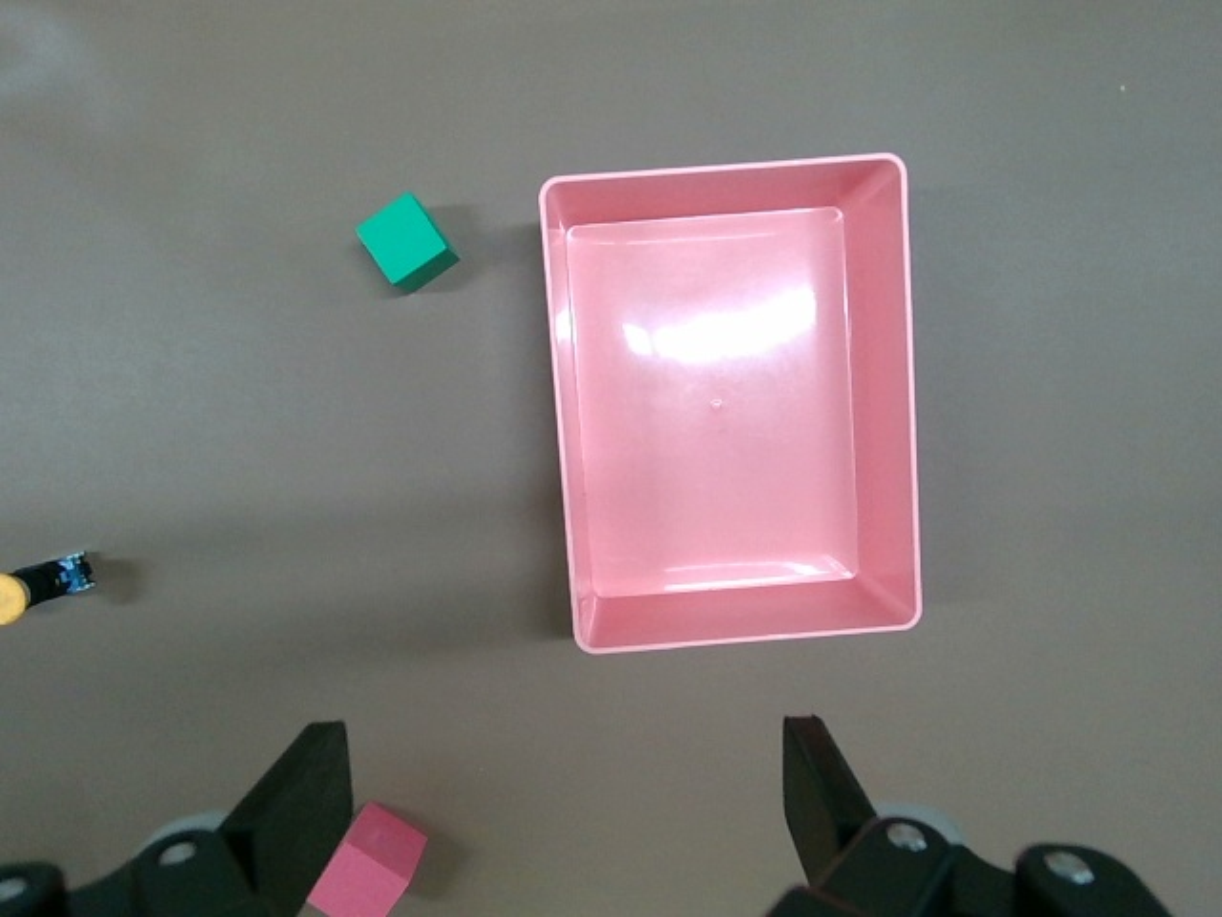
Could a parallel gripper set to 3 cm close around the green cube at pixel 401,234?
No
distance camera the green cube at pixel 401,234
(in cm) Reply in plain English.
From where the picture was taken, the green cube at pixel 401,234 is about 53 cm away.
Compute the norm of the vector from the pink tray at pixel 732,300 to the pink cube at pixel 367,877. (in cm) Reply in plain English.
Going straight from the pink tray at pixel 732,300 to the pink cube at pixel 367,877 covers 53 cm.
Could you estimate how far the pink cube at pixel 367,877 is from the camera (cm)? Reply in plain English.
In this image, the depth of the pink cube at pixel 367,877 is roughly 57 cm.
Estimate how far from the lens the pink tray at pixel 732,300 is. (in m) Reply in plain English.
The distance between the lens and the pink tray at pixel 732,300 is 0.58 m.
